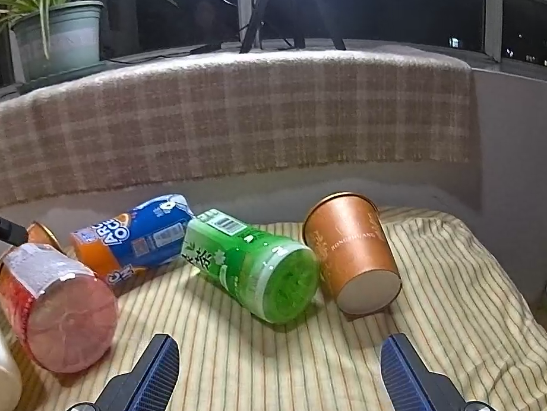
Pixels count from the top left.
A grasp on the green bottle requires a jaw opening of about 6 centimeters.
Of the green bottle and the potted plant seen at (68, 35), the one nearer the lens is the green bottle.
